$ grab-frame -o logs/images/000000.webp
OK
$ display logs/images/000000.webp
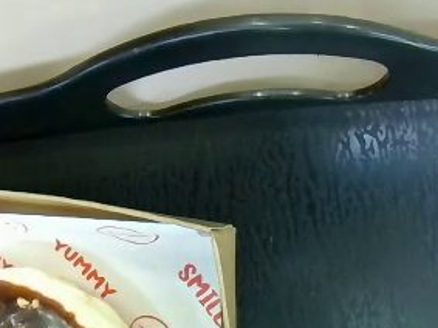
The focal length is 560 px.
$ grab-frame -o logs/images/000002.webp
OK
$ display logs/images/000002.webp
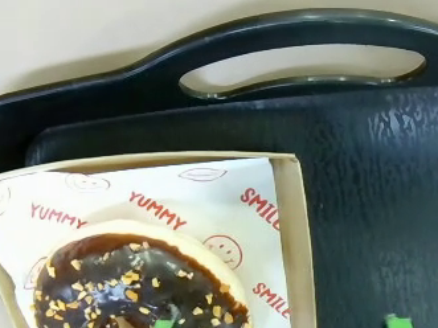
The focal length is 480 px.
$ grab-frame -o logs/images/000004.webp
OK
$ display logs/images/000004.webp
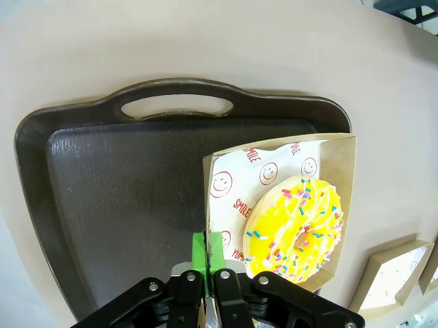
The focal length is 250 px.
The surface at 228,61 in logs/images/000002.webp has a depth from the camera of 0.171 m.
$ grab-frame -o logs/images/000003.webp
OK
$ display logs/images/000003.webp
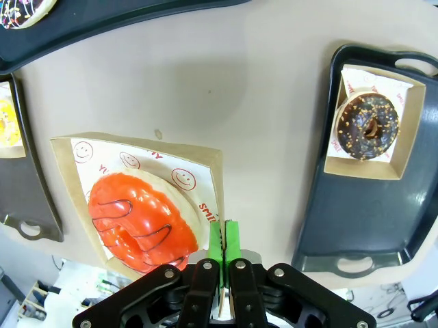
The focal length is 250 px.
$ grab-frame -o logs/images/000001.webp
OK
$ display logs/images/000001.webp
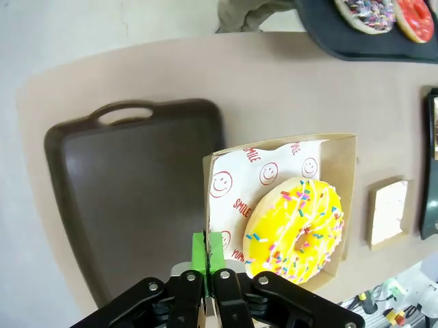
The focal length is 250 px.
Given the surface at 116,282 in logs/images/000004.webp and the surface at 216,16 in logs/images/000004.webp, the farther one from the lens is the surface at 116,282 in logs/images/000004.webp.
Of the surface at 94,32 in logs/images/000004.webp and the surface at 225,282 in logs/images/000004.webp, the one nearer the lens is the surface at 225,282 in logs/images/000004.webp.
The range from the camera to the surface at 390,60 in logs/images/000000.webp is 0.152 m.
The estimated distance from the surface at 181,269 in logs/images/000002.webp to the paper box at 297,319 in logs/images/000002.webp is 0.050 m.
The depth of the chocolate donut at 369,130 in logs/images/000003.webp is 0.279 m.
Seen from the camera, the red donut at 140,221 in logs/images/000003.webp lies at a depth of 0.133 m.
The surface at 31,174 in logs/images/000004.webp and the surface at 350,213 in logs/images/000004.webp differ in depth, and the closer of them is the surface at 31,174 in logs/images/000004.webp.
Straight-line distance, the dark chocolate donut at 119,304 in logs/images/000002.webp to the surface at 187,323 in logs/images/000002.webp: 0.027 m.
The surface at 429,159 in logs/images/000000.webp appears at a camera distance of 0.180 m.
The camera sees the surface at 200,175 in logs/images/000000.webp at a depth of 0.188 m.
